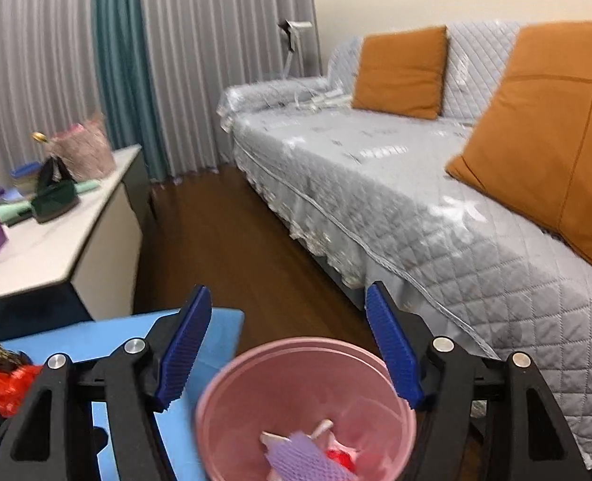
Is the separation between the grey quilted sofa at x=430, y=219 and the camera under 30 centimetres?
Answer: No
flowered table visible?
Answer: No
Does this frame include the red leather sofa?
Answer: No
